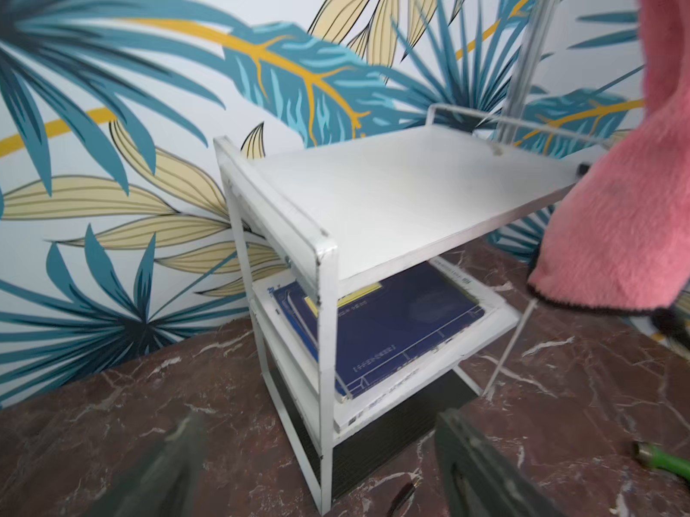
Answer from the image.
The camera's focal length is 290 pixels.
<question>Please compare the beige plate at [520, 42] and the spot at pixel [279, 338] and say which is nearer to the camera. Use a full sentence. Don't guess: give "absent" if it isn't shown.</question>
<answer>absent</answer>
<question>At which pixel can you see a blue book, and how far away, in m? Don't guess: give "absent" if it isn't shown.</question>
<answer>[389, 331], 0.31 metres</answer>
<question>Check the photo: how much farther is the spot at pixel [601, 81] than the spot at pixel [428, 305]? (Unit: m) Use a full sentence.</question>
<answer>Along the optical axis, the spot at pixel [601, 81] lies beyond the spot at pixel [428, 305] by 0.27 metres.</answer>
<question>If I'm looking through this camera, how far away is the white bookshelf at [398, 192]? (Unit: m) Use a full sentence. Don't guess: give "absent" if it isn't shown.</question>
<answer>Along the camera's viewing axis, the white bookshelf at [398, 192] is 0.24 metres out.</answer>
